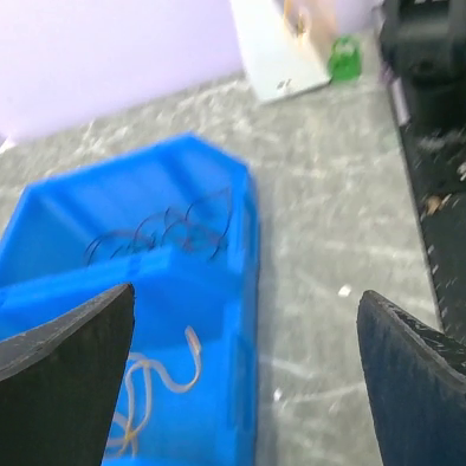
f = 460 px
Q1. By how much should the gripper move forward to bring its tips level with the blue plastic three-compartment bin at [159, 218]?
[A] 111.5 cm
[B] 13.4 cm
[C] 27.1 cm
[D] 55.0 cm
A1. C

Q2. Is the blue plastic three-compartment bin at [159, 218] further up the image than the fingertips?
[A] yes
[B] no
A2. A

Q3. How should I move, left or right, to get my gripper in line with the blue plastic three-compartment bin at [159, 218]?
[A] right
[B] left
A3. B

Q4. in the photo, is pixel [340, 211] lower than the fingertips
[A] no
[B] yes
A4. A

